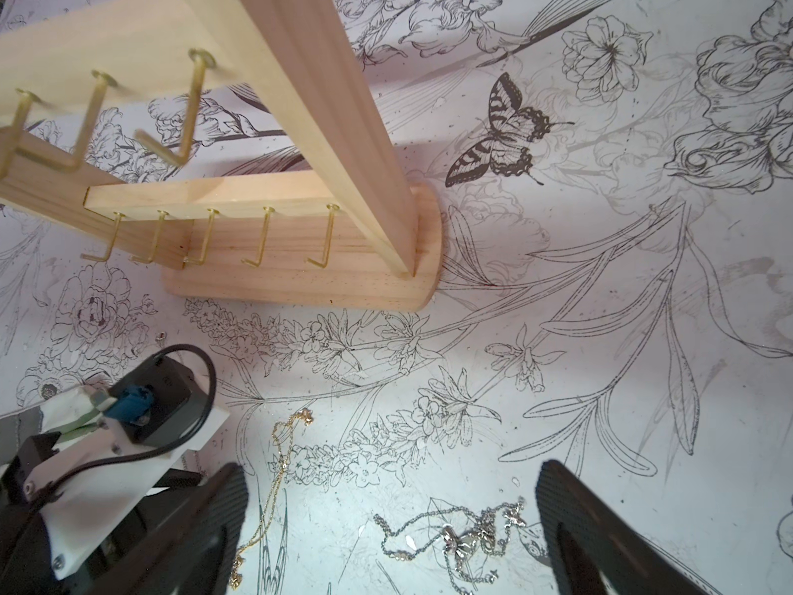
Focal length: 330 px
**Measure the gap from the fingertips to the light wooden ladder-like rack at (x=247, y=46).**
Approx. 4.3 inches.

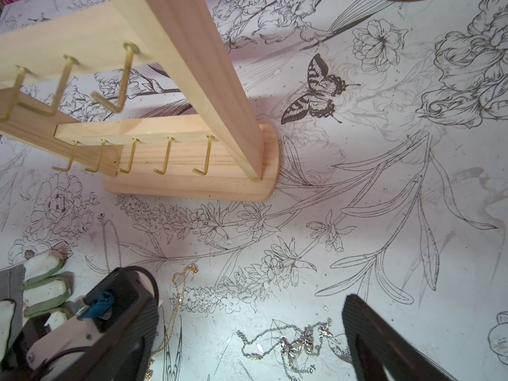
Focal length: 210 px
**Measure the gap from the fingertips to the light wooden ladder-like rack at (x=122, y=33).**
Approx. 4.9 inches.

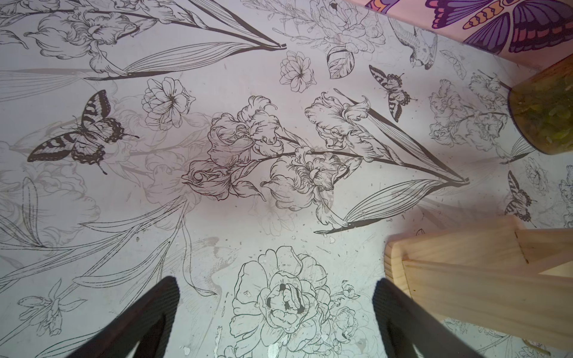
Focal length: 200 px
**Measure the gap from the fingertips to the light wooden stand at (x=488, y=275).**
Approx. 7.8 inches.

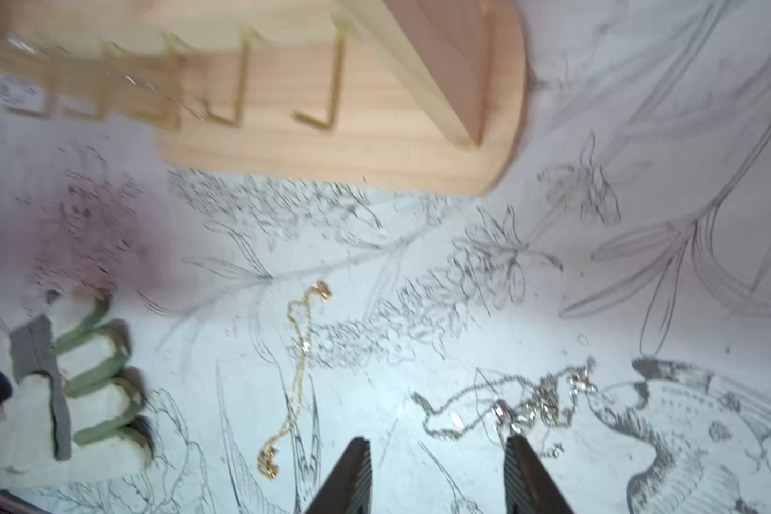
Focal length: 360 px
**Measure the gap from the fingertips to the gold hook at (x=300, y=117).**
Approx. 7.3 inches.

